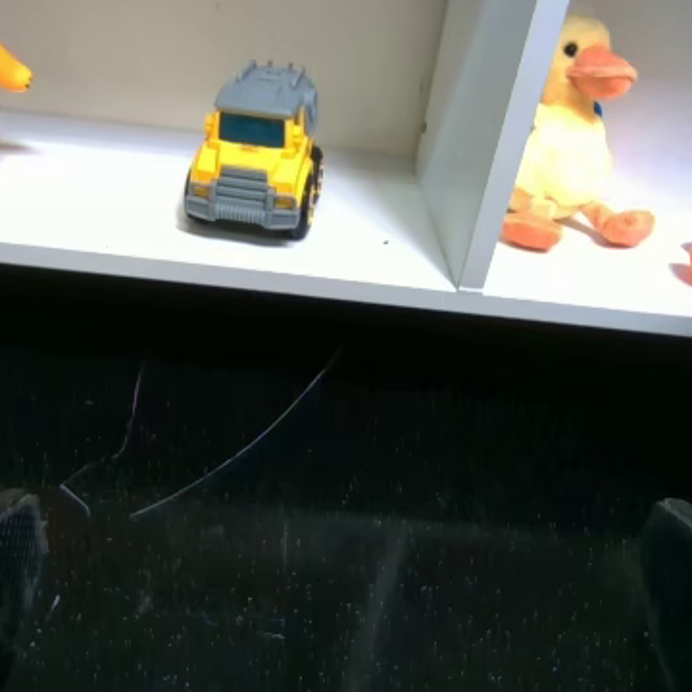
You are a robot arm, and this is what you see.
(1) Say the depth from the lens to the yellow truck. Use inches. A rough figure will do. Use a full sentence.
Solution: From the viewpoint of this photo, the yellow truck is 11 in away.
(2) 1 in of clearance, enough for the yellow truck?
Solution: No
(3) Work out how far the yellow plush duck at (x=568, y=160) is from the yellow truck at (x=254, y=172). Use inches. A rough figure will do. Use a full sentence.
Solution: The distance separating the yellow plush duck at (x=568, y=160) and the yellow truck at (x=254, y=172) is roughly 7 in.
